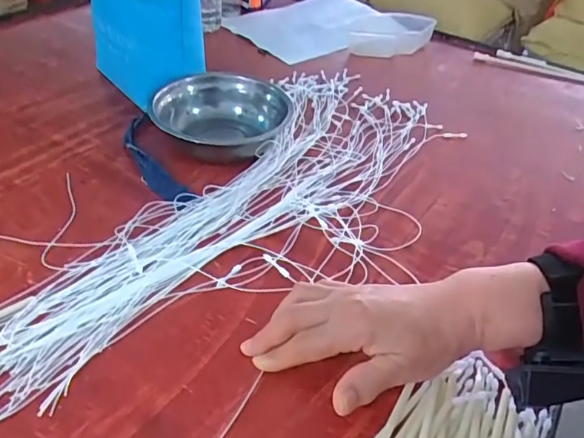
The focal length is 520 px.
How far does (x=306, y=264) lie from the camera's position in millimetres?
471

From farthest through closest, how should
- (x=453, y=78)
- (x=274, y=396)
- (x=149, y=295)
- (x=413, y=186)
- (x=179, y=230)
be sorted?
(x=453, y=78) > (x=413, y=186) > (x=179, y=230) > (x=149, y=295) > (x=274, y=396)

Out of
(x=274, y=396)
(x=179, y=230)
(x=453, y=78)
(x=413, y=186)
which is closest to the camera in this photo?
(x=274, y=396)

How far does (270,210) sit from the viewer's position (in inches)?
20.53

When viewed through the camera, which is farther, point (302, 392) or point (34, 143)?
point (34, 143)

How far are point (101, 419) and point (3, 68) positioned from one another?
579 mm

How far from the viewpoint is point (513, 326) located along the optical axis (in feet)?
1.13

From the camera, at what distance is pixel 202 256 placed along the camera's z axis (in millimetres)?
461

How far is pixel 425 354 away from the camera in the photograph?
13.55 inches

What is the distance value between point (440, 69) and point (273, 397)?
64.1 centimetres

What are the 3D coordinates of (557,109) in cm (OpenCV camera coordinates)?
(39.2, -16.1, 76.1)

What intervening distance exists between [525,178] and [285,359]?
39.7 centimetres

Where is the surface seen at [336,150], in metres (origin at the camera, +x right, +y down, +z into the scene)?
(0.053, -0.082, 0.615)

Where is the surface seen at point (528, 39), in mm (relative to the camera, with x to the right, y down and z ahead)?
(1127, -855, 2452)

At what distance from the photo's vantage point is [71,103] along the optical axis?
0.66 metres

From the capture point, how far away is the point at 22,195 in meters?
0.52

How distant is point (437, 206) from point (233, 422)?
327 mm

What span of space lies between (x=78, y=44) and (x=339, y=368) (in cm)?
66.2

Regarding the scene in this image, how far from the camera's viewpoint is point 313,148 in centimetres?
61.5

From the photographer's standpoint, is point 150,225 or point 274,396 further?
point 150,225

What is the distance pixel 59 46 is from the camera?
0.79 metres

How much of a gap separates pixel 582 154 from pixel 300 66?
0.44m

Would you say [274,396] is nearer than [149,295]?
Yes
